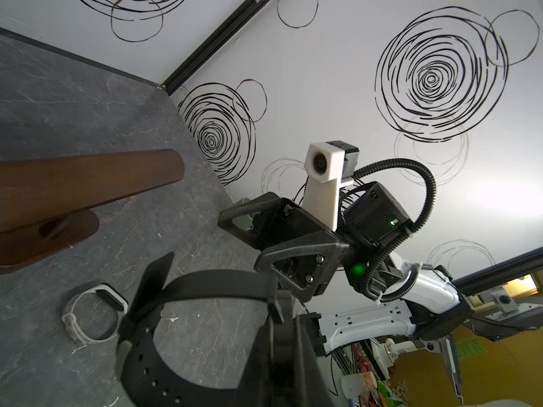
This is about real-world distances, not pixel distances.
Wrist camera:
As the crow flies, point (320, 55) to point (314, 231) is 63 cm.
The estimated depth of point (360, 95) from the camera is 67 cm.
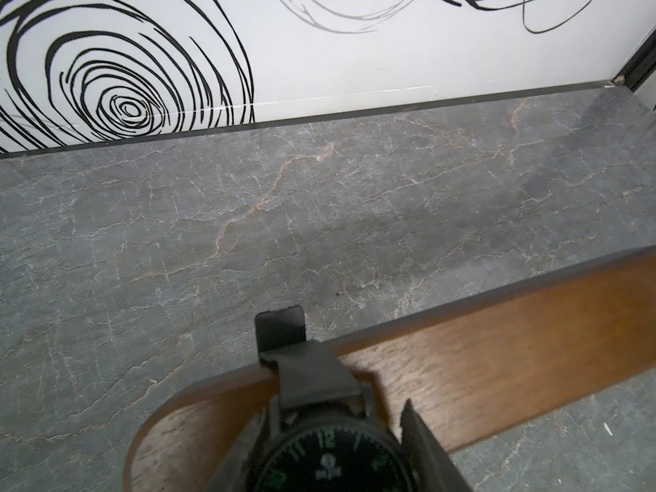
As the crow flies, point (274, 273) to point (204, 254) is 7 cm.
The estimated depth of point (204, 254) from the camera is 30 cm.
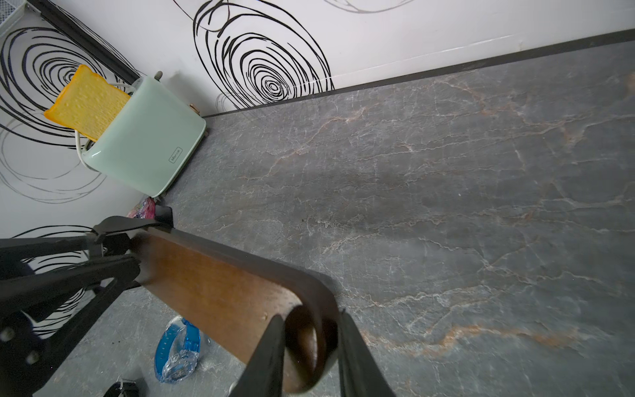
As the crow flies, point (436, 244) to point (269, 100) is 47 cm.
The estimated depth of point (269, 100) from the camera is 54 cm.
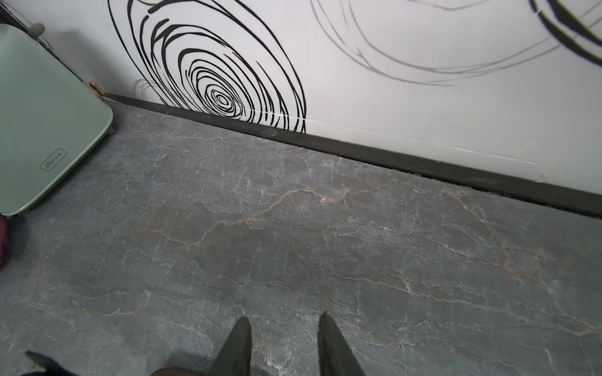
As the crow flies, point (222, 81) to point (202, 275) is 26 cm.
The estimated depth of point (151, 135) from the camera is 39 cm.
